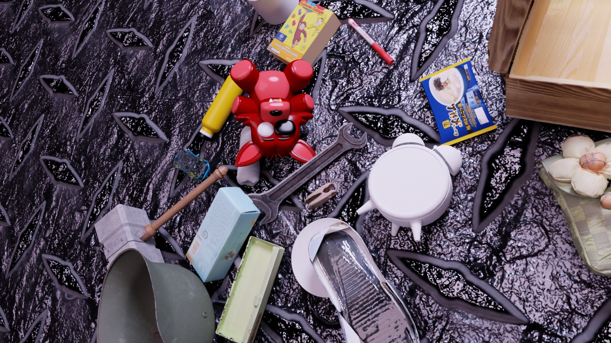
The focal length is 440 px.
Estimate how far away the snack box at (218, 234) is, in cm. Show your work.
Edge pixels: (244, 193), (198, 276)
Physical size across the view ≈ 17.7 cm
Size in the image = √((244 − 198)² + (276 − 193)²) = 95 px
Distance = focal length × physical size / size in the image = 440 × 17.7 / 95 = 82.0 cm
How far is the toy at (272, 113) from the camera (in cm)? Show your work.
Edge pixels: (248, 59), (248, 165)
Physical size across the view ≈ 20.1 cm
Size in the image = 165 − 59 = 106 px
Distance = focal length × physical size / size in the image = 440 × 20.1 / 106 = 83.4 cm
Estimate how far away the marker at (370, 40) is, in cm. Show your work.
Edge pixels: (348, 19), (392, 63)
Physical size across the view ≈ 12.0 cm
Size in the image = √((392 − 348)² + (63 − 19)²) = 62 px
Distance = focal length × physical size / size in the image = 440 × 12.0 / 62 = 85.2 cm
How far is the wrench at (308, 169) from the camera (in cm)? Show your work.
Edge pixels: (260, 210), (366, 133)
Physical size across the view ≈ 24.0 cm
Size in the image = √((366 − 260)² + (210 − 133)²) = 131 px
Distance = focal length × physical size / size in the image = 440 × 24.0 / 131 = 80.6 cm
